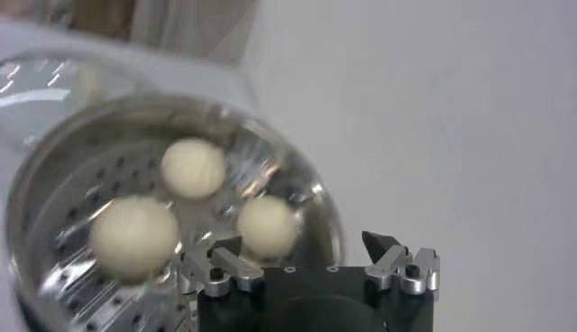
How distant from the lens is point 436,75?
45.9cm

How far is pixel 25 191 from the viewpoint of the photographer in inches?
8.57

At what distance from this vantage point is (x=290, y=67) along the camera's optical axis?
0.718m

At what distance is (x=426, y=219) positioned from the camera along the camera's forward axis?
0.464 meters

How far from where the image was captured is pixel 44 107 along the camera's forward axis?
50.5 cm

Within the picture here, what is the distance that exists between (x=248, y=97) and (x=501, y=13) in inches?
23.11

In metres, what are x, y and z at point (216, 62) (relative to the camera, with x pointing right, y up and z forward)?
(-0.255, 0.374, 1.021)

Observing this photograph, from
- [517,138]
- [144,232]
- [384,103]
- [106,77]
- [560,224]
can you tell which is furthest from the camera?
[106,77]

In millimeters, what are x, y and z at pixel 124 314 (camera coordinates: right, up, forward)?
(-142, -122, 252)

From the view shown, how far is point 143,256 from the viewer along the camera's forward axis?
270 mm

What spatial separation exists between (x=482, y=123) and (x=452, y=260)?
0.200 metres

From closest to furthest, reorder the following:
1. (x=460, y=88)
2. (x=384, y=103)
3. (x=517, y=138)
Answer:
(x=517, y=138) → (x=460, y=88) → (x=384, y=103)

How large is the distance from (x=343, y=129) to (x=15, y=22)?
695 millimetres

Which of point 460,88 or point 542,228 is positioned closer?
point 542,228

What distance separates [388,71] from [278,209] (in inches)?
13.08

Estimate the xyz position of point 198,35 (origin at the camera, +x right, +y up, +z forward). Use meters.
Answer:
(-0.359, 0.529, 1.153)

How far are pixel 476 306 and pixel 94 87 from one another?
721 mm

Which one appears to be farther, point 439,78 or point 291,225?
point 439,78

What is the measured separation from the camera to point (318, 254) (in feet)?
1.126

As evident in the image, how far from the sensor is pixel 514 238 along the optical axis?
37.5cm

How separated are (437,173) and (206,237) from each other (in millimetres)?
350

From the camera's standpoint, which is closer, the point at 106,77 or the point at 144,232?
the point at 144,232

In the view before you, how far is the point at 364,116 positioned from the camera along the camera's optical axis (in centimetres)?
55.8
